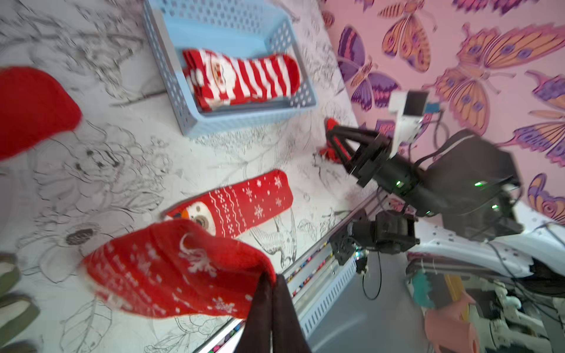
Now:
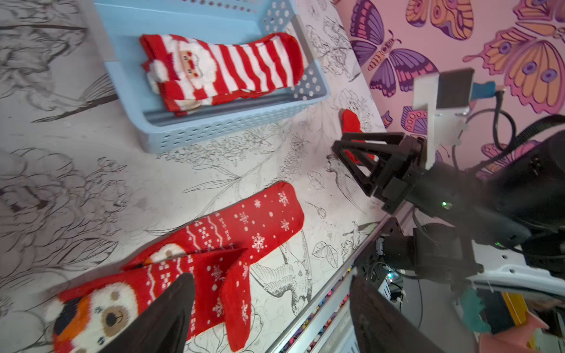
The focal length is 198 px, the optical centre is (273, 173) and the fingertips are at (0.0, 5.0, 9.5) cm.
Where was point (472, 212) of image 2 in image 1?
[415, 190]
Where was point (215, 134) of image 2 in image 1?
[232, 127]
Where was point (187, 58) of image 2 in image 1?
[216, 68]
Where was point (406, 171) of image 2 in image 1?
[377, 156]
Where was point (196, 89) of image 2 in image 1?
[221, 92]
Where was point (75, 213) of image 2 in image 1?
[136, 173]
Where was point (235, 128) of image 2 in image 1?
[247, 124]
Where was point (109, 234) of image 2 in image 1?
[157, 191]
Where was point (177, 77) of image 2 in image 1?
[208, 81]
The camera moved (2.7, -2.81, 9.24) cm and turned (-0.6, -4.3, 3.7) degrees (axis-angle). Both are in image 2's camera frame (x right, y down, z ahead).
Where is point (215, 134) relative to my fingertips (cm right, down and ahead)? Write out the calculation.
Match in image 1: (232, 127)
Lens distortion: small
With the camera's turn undone = (232, 127) rotated by (0.6, 4.3, -3.7) degrees = (244, 128)
Disparity in x = 244 - 215 = 29 px
Pixels from centre = 244 - 273 = -29 px
Depth = (focal length * move right - pixels from centre * move ahead) / disparity = (198 * 2.7 - (-29) * 9.24) / 29 = (534.6 - (-267.96)) / 29 = 802.56 / 29 = 27.7 cm
Right of the camera ~ -8.0 cm
Down from the camera ~ -5.0 cm
Offset = (right, down, depth) - fingertips = (-8.0, -5.0, 27.7) - (0.0, 5.0, 9.5) = (-8.0, -10.0, 18.2) cm
Between the fingers? no
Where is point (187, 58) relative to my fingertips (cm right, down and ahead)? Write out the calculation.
Match in image 1: (216, 68)
Lens distortion: small
With the camera's turn undone = (216, 68) rotated by (0.6, 4.3, -3.7) degrees = (225, 71)
Disparity in x = 225 - 187 = 38 px
Pixels from centre = 225 - 273 = -48 px
Depth = (focal length * move right - pixels from centre * move ahead) / disparity = (198 * 2.7 - (-48) * 9.24) / 38 = (534.6 - (-443.52)) / 38 = 978.12 / 38 = 25.7 cm
Right of the camera ~ -11.1 cm
Down from the camera ~ -13.9 cm
Offset = (right, down, depth) - fingertips = (-11.1, -13.9, 25.7) - (0.0, 5.0, 9.5) = (-11.1, -18.9, 16.2) cm
Between the fingers? no
